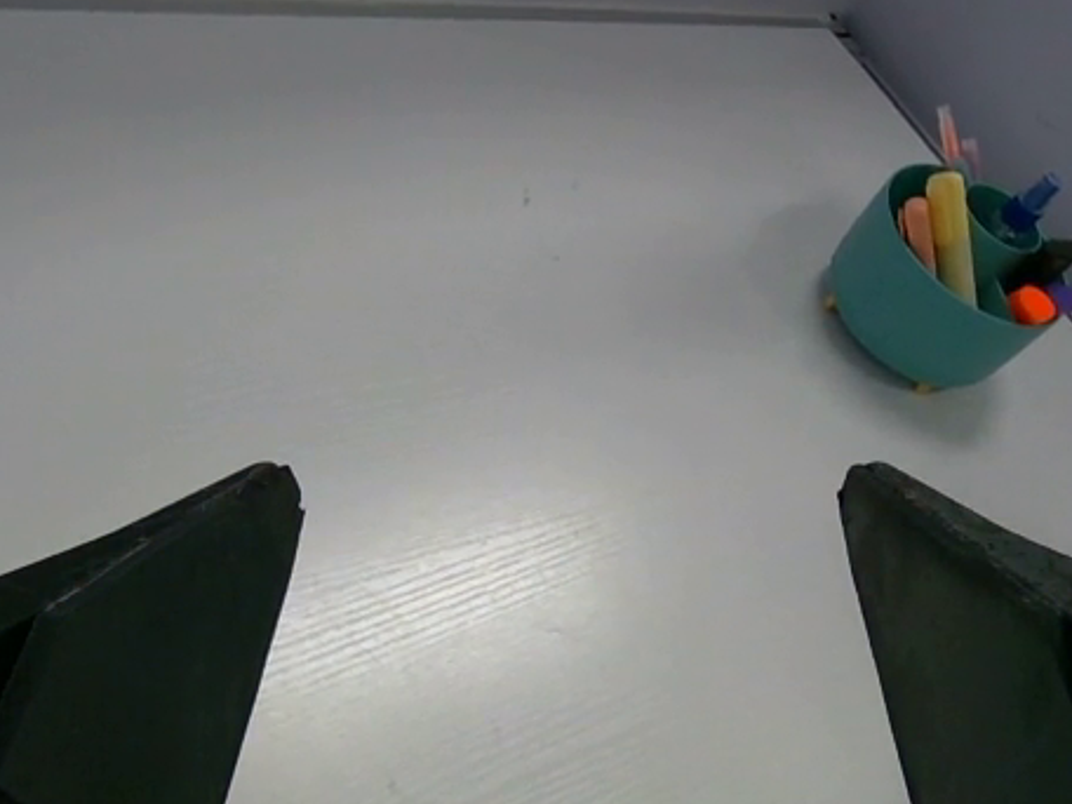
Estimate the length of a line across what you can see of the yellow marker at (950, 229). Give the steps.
Physical size ≈ 8.0 cm
Edge pixels: (943, 172), (958, 295)
Size in the image = sqrt((958 - 943)^2 + (295 - 172)^2) = 124 px
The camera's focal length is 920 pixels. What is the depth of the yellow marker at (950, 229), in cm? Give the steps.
Distance from the camera = focal length * physical size / size in the image = 920 * 8.0 / 124 = 59.4 cm
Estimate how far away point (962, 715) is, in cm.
10.3
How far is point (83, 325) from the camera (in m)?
0.45
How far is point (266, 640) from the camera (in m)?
0.14
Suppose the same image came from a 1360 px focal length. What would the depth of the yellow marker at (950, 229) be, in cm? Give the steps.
Distance from the camera = focal length * physical size / size in the image = 1360 * 8.0 / 124 = 87.7 cm
